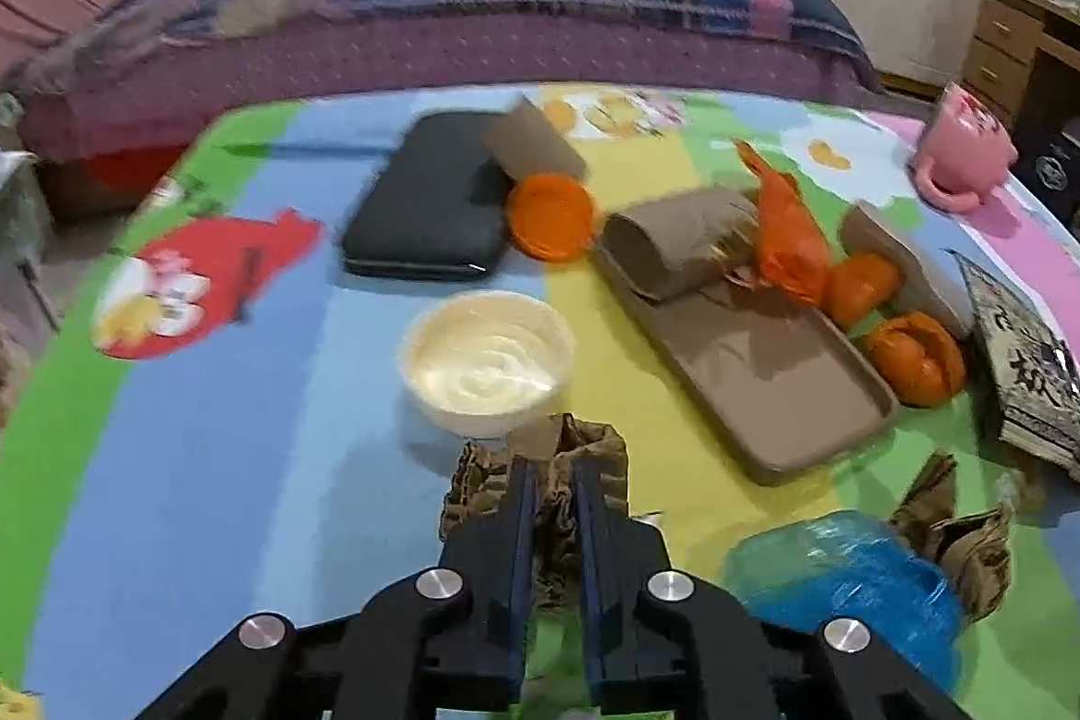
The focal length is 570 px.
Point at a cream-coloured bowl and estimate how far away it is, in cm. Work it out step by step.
Position in the image: (487, 362)
Edge pixels: (399, 365), (573, 365)
Size in pixels = 573 − 399 = 174 px
True size ≈ 6.0 cm
Distance from the camera = focal length × true size ÷ size in pixels = 570 × 6.0 ÷ 174 = 19.7 cm
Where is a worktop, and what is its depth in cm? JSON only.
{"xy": [201, 485], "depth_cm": 17.1}
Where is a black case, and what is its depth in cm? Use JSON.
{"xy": [434, 201], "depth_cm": 27.3}
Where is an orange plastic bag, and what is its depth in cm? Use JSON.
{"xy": [782, 239], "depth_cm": 21.7}
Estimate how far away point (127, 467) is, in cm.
17.2
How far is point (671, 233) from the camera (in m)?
0.217
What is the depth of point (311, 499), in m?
0.172
